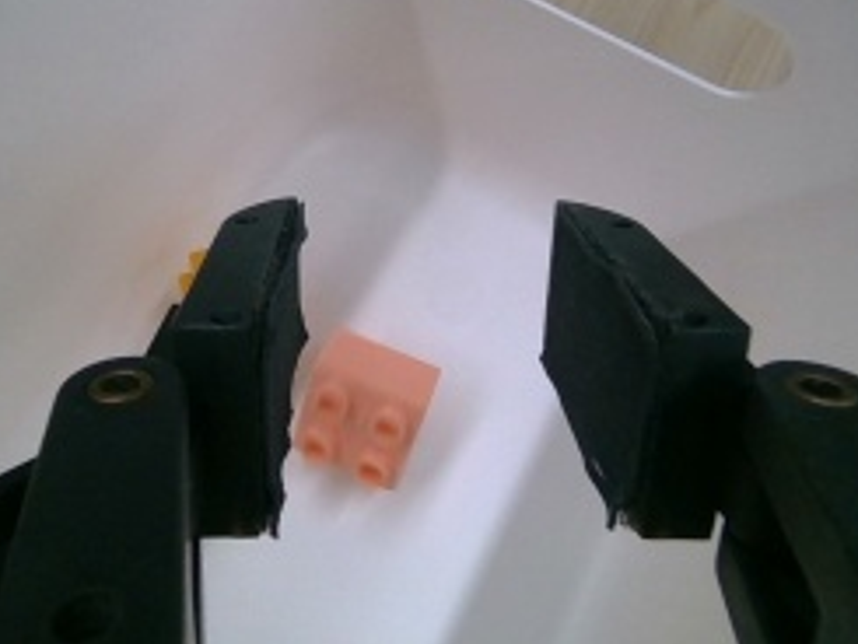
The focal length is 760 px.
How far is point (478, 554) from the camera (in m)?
0.22
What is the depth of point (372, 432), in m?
0.21
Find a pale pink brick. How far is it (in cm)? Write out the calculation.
Pixel: (372, 407)
Opposite edges: (336, 466), (387, 347)
Span in the image = √((387 - 336)² + (466 - 347)²) = 129 px
Actual span ≈ 3.7 cm
Distance = focal length × actual span / span in the image = 760 × 3.7 / 129 = 21.8 cm
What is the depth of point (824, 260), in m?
0.19
